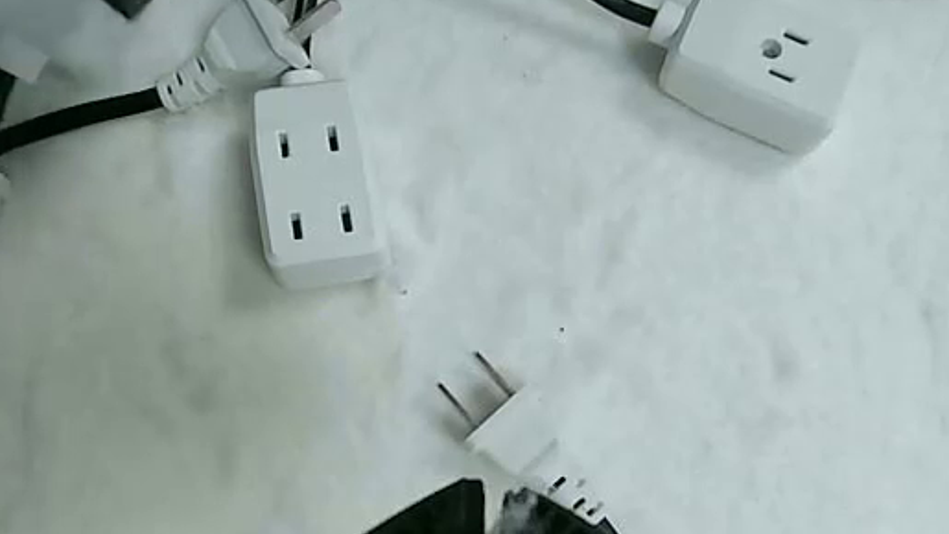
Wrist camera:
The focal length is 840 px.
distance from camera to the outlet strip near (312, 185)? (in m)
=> 0.205 meters.
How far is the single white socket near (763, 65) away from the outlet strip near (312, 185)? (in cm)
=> 12.1 centimeters.
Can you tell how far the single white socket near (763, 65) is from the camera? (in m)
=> 0.221 meters.
